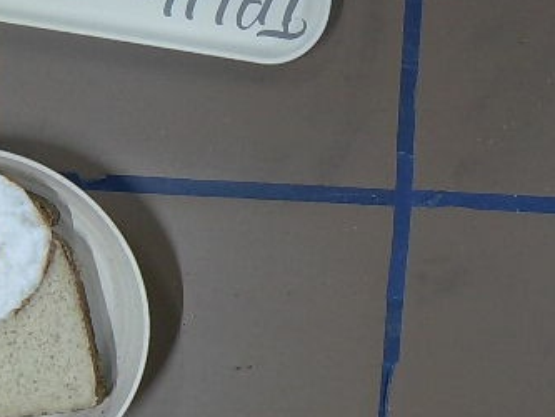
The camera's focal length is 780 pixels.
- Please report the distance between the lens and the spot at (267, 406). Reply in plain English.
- Its depth is about 18.9 in.
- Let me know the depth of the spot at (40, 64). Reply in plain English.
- Roughly 18.2 in from the viewpoint.
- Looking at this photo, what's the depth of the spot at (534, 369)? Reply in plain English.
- About 18.3 in.
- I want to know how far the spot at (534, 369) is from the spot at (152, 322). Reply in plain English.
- My estimate is 9.3 in.
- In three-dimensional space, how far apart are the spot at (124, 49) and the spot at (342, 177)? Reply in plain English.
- I'd say 5.7 in.
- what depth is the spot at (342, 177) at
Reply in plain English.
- That's 18.0 in.
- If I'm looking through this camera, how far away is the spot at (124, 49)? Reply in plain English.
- Roughly 18.0 in.
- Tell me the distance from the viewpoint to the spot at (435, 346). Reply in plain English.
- About 18.4 in from the camera.
